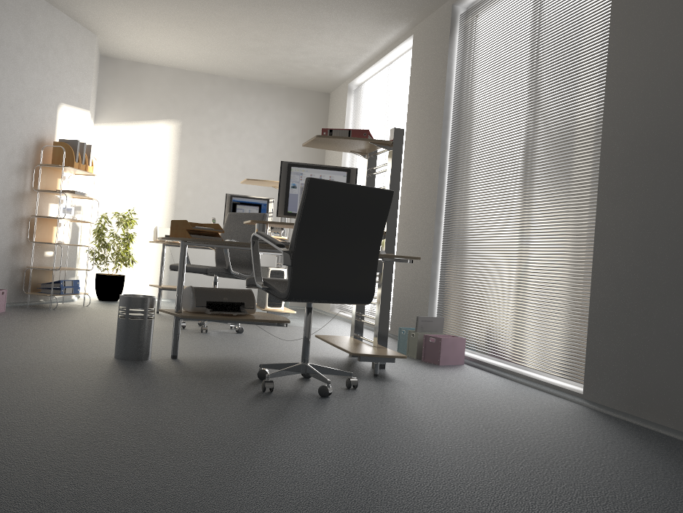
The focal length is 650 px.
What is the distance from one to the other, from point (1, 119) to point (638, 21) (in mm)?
5243

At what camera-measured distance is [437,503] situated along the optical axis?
6.04ft

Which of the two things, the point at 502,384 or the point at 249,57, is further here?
the point at 249,57

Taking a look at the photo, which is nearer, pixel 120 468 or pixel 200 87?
pixel 120 468

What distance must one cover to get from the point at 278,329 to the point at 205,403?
323 centimetres

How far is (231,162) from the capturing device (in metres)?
8.51

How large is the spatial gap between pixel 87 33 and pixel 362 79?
3.16 m

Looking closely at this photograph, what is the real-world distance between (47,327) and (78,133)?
9.69ft

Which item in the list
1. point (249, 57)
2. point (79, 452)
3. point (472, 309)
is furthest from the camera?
point (249, 57)

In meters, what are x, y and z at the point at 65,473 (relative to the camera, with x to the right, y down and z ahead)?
(-0.78, 0.61, 1.83)

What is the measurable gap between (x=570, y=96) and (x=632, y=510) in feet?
8.95

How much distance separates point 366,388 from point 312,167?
159 cm

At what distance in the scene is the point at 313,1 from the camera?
579 cm

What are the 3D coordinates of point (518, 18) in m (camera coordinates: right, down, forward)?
(1.26, -1.70, 4.60)

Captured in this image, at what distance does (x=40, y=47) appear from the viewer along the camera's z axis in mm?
6281

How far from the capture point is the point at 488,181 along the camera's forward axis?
4.80 m

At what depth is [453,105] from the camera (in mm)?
5494

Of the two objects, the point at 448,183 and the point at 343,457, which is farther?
the point at 448,183

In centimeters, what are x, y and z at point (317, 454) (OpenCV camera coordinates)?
(-8, 67, 221)

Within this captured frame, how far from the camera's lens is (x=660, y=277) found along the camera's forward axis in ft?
10.1

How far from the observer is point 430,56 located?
19.1 feet

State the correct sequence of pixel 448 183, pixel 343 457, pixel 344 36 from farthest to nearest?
pixel 344 36 > pixel 448 183 > pixel 343 457

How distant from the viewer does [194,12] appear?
628 centimetres
